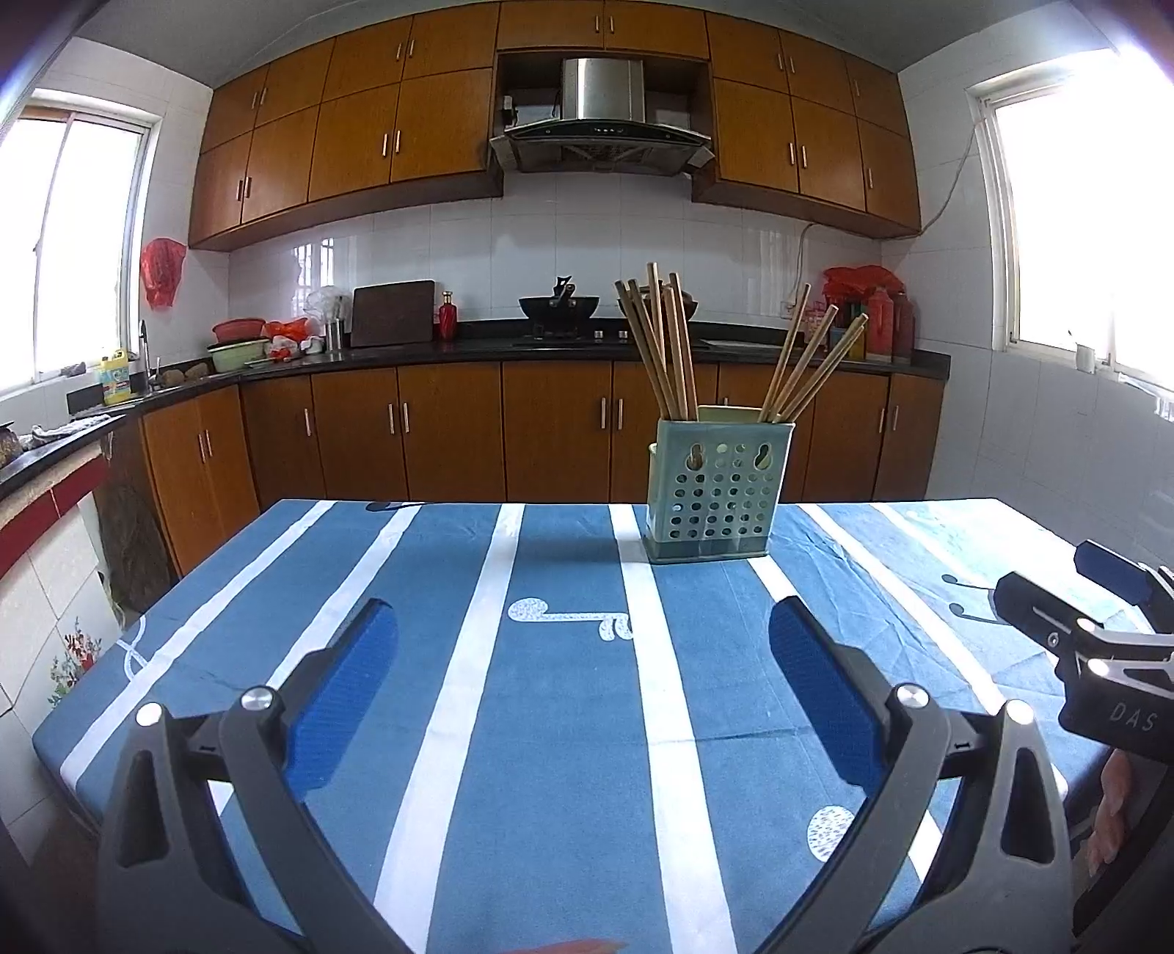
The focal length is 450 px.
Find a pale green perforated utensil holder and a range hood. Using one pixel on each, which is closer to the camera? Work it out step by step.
Pale green perforated utensil holder: at (715, 472), depth: about 39.7 cm
Range hood: at (601, 133), depth: about 131.2 cm
Depths: 39.7 < 131.2
Closer: pale green perforated utensil holder
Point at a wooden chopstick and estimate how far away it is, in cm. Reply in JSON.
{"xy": [797, 405], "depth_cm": 37.7}
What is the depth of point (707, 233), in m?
1.836
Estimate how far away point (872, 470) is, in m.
1.647
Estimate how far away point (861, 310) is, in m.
1.753
